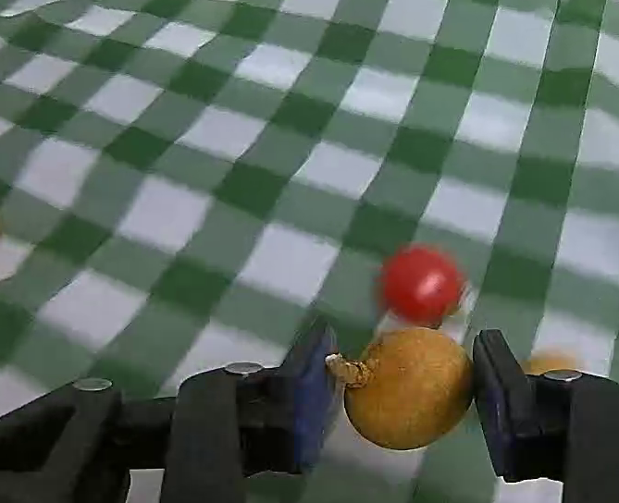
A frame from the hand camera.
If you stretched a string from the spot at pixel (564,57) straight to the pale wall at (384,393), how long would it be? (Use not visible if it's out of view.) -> not visible
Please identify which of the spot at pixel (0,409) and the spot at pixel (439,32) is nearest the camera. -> the spot at pixel (0,409)
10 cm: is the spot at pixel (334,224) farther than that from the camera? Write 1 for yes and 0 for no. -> 1
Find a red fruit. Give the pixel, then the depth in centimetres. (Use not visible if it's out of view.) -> (421,281), 25.7 cm
